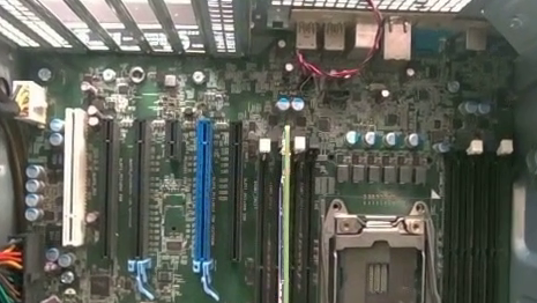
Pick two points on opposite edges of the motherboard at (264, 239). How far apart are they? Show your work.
Real size ~ 30.6 cm
Edge pixels: (47, 243), (507, 235)
Size in the image = sqrt((507 - 47)**2 + (243 - 235)**2) = 460 px
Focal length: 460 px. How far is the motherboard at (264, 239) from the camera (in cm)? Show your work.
Depth = focal length * real size / size in the image = 460 * 30.6 / 460 = 30.6 cm
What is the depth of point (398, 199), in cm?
30.4
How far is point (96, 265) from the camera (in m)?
0.297
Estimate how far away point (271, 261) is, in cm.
29.8
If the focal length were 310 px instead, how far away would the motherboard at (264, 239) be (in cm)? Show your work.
Depth = focal length * real size / size in the image = 310 * 30.6 / 460 = 20.6 cm
